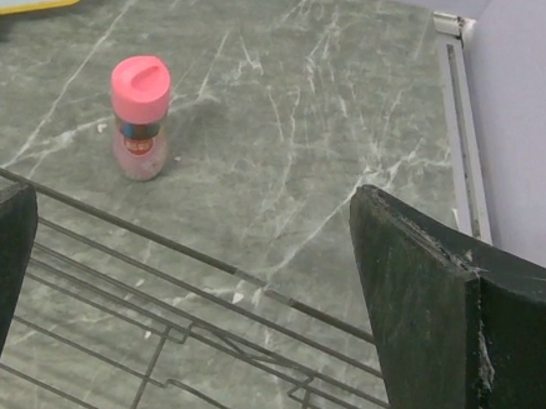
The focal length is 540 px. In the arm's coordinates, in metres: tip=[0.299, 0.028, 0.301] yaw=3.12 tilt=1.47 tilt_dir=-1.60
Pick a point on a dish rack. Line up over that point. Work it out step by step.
Dish rack: at (158, 342)
Spot straight below the gripper: (157, 379)
Offset right in the image ≈ -0.001 m
Offset up in the image ≈ 0.028 m
Image right, in the arm's axes = (cos(yaw), sin(yaw)) = (cos(3.12), sin(3.12)) = (-1.000, 0.022)
Image up, in the arm's axes = (-sin(yaw), cos(yaw)) = (-0.022, -1.000)
Move = offset right * image right + offset up * image up = -0.001 * (-1.000, 0.022) + 0.028 * (-0.022, -1.000) = (0.000, -0.028) m
New position = tip + move = (0.299, 0.028) + (0.000, -0.028) = (0.299, 0.000) m
Length of the move = sqrt(0.000^2 + (-0.028)^2) = 0.028 m
Lined up before moving (within 0.02 m)? 0.028 >= 0.02, so no
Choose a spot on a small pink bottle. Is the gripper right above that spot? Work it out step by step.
Small pink bottle: at (139, 74)
Spot straight below the gripper: (157, 379)
Offset right in the image ≈ -0.028 m
Offset up in the image ≈ 0.172 m
Image right, in the arm's axes = (cos(yaw), sin(yaw)) = (cos(3.12), sin(3.12)) = (-1.000, 0.022)
Image up, in the arm's axes = (-sin(yaw), cos(yaw)) = (-0.022, -1.000)
Move = offset right * image right + offset up * image up = -0.028 * (-1.000, 0.022) + 0.172 * (-0.022, -1.000) = (0.024, -0.173) m
New position = tip + move = (0.299, 0.028) + (0.024, -0.173) = (0.323, -0.145) m
Length of the move = sqrt(0.024^2 + (-0.173)^2) = 0.175 m
Lined up (within 0.02 m)? 0.175 >= 0.02, so no
